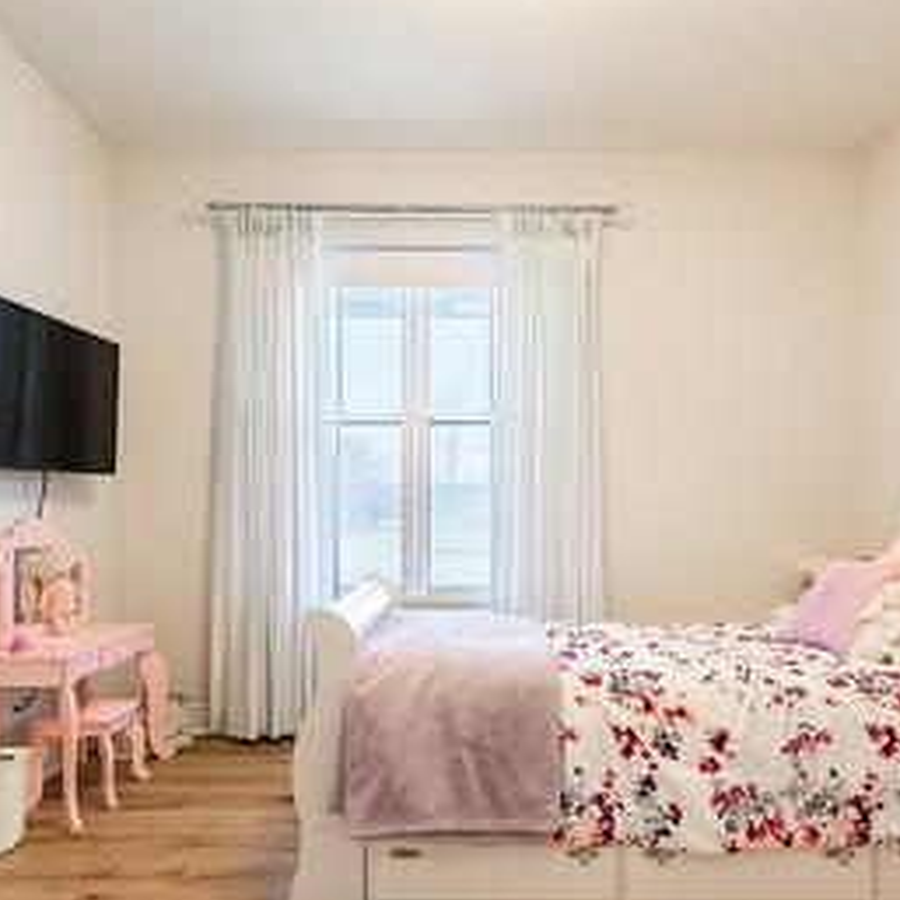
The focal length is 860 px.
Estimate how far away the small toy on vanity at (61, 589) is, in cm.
308.2
